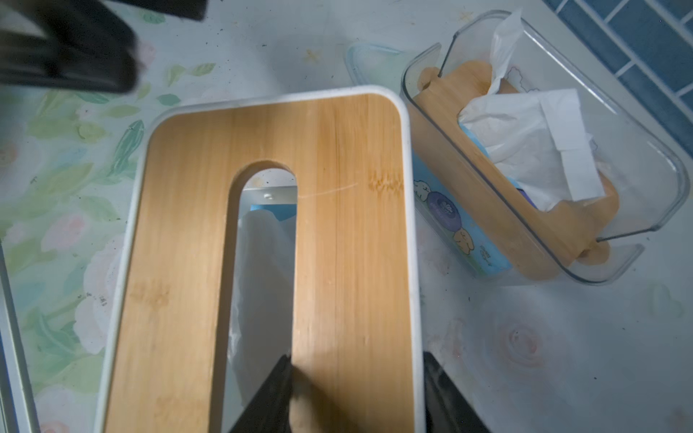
camera-nearest of pixel 486,397 and the bamboo lid at 338,224	bamboo lid at 338,224
pixel 194,81 observed depth (mm)	307
pixel 380,148 range from camera (mm)	99
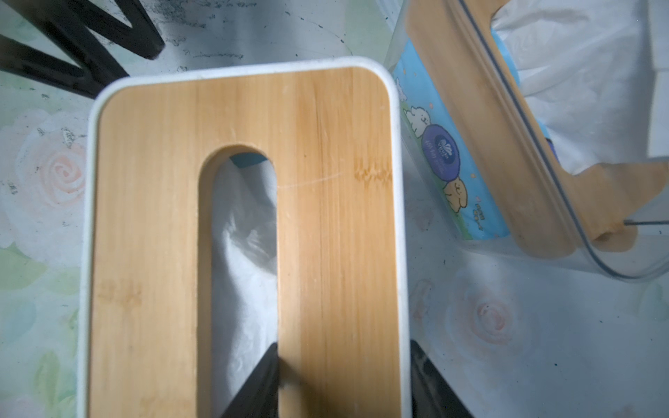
camera-nearest of pixel 461,210 and pixel 341,170	pixel 341,170
pixel 175,397 observed depth (mm)	82
pixel 159,230 range from camera (mm)	89
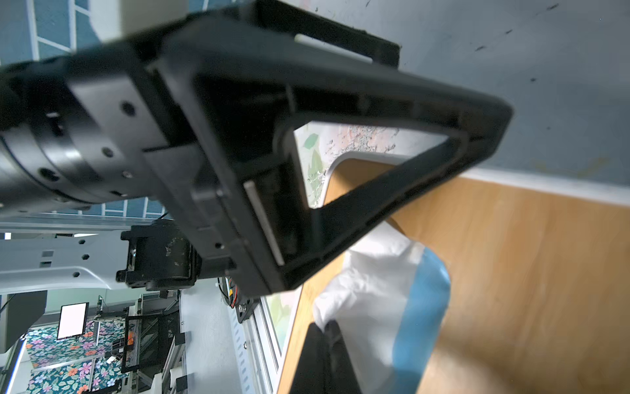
camera-nearest of pixel 199,318 and pixel 504,262	pixel 504,262
pixel 567,265 observed depth (mm)	70
pixel 188,319 range from camera (mm)	673
